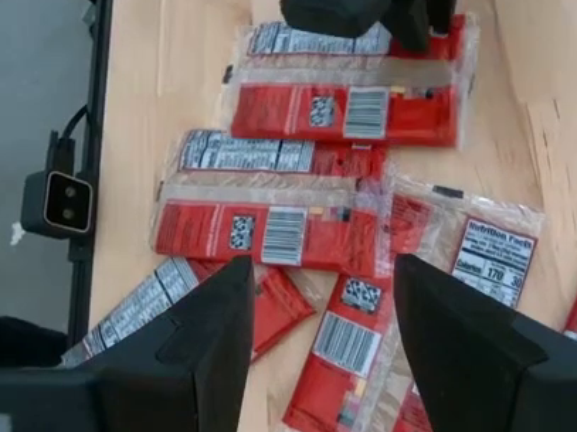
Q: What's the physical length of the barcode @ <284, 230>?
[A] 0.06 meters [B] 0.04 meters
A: [B] 0.04 meters
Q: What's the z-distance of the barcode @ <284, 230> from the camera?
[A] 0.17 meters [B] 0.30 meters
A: [B] 0.30 meters
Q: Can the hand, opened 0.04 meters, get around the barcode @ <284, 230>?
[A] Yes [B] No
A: [A] Yes
